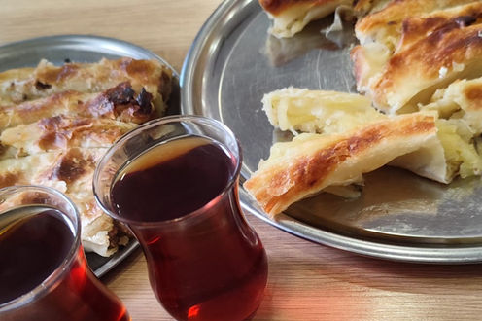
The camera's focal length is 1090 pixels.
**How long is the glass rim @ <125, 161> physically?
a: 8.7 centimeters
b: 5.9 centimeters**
b

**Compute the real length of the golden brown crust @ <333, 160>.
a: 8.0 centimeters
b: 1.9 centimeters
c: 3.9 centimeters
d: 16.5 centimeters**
a

